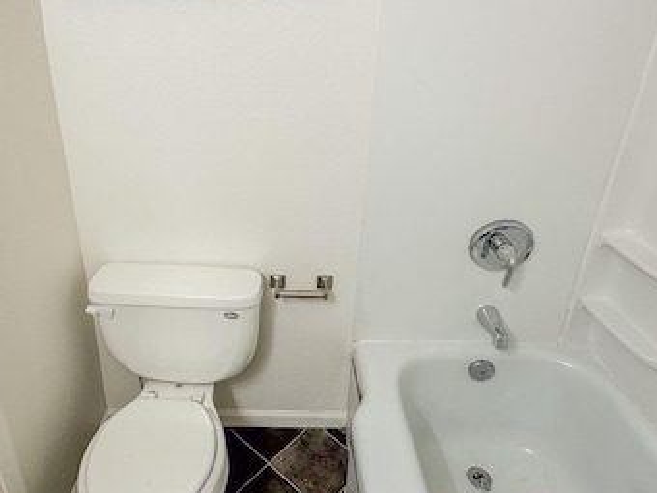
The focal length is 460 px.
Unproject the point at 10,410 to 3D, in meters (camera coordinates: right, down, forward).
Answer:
(-0.74, 0.37, 1.01)

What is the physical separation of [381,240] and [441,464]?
2.43 ft

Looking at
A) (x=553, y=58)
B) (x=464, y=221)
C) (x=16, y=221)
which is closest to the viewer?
(x=16, y=221)

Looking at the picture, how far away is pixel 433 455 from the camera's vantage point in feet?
5.27

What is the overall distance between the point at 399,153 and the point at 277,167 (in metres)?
0.33

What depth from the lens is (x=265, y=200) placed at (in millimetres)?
1330

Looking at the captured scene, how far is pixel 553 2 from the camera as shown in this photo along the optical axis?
3.69 feet

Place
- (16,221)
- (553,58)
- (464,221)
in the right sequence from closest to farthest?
(16,221), (553,58), (464,221)

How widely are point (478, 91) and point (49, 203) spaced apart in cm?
116

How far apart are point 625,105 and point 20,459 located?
1.73 meters

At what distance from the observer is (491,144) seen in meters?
1.29

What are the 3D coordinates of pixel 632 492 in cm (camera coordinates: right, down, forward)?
(75, 61, 139)

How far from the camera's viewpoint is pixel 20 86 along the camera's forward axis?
959 millimetres

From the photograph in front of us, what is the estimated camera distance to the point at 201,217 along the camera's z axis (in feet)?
4.38

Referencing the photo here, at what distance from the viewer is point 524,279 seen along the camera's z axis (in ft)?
4.94

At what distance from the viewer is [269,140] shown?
4.08 ft

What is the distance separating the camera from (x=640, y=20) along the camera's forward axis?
116 cm

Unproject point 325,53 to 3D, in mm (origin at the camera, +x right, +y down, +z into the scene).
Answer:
(-17, -499, 1146)

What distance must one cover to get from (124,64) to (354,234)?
80 centimetres

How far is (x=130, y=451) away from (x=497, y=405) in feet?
3.73

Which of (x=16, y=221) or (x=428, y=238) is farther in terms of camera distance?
(x=428, y=238)

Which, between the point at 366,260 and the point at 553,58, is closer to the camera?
the point at 553,58

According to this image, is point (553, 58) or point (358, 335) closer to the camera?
point (553, 58)
